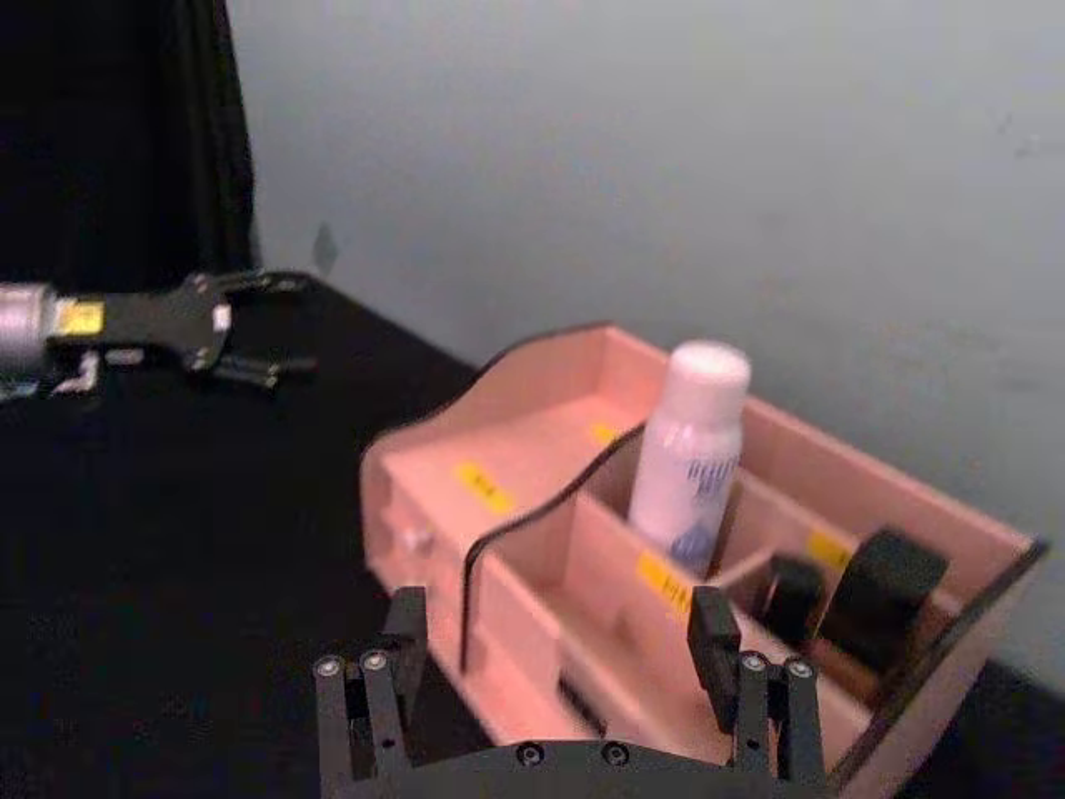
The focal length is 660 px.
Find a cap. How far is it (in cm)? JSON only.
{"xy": [708, 378], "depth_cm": 27.1}
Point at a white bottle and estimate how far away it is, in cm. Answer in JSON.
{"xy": [693, 433], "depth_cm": 28.2}
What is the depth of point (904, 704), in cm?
21.8
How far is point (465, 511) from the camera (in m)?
0.350
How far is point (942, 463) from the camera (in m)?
0.390
